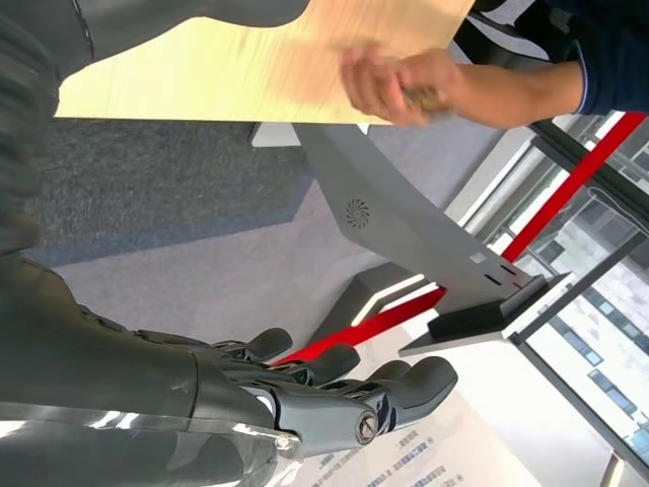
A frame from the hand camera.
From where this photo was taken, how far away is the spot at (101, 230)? Approximately 1.5 metres.
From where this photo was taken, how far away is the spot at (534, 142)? Approximately 3.5 metres.
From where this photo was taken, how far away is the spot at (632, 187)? Approximately 2.9 metres.
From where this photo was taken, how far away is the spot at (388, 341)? Approximately 3.4 metres.
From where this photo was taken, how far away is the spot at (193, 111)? Approximately 0.4 metres.
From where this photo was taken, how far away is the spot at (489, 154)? Approximately 3.5 metres.
